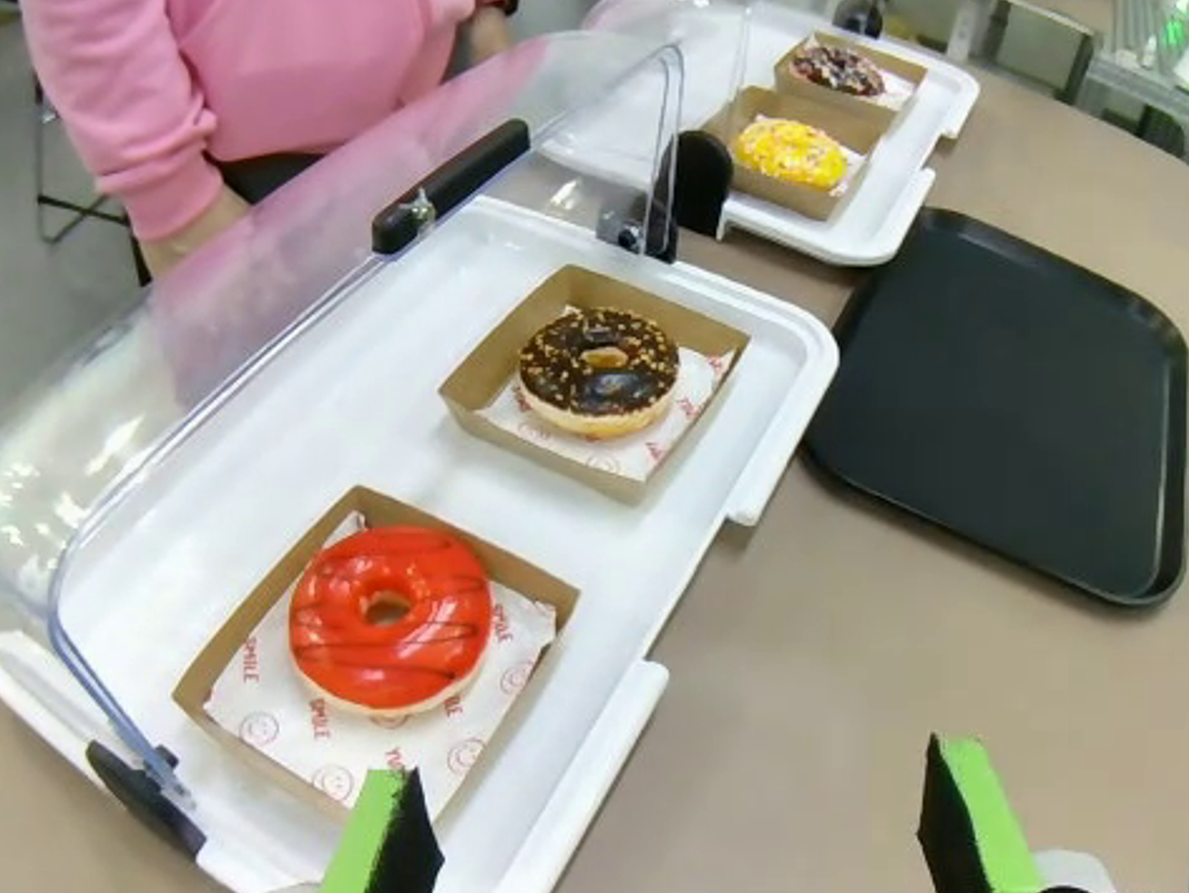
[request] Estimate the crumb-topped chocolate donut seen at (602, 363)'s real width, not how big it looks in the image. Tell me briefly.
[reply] My estimate is 9.2 cm.
